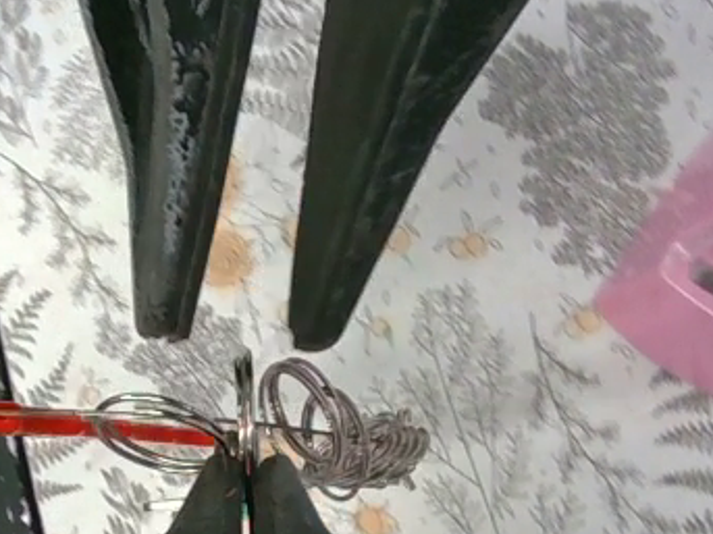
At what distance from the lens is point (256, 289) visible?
427 mm

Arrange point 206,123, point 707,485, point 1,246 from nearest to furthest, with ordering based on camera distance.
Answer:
point 206,123 → point 707,485 → point 1,246

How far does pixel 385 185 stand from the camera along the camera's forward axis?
5.03 inches

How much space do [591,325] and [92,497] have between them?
245 millimetres

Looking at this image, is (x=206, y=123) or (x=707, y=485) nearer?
(x=206, y=123)

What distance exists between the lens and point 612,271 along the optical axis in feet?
1.40

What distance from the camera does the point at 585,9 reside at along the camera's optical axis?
1.493 ft

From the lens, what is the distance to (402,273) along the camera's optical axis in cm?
42.9

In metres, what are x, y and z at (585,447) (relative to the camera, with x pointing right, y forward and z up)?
(0.101, 0.410, -0.082)

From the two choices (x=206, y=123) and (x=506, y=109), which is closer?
(x=206, y=123)

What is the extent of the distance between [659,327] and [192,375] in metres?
0.21

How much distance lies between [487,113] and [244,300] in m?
0.14

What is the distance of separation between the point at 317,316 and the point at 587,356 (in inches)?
11.91

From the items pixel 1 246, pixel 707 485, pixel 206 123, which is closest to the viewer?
pixel 206 123

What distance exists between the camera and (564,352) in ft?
1.38

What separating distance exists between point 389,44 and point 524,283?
31.2 centimetres

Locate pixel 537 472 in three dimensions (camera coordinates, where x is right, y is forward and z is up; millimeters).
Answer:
(80, 408, -93)

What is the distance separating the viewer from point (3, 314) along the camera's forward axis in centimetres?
42.6

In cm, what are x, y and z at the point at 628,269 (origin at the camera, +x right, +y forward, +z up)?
(11.6, 40.5, -0.2)

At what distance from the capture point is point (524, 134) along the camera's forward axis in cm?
44.2

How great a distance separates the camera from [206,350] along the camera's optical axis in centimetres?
42.1

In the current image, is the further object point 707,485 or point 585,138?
point 585,138

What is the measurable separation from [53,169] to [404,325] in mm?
190
